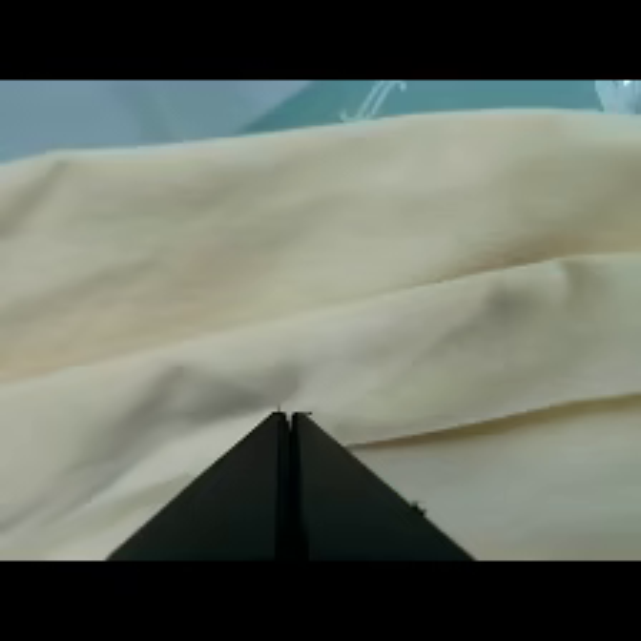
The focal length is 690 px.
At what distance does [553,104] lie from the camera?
30.5cm

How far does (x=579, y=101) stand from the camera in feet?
1.03
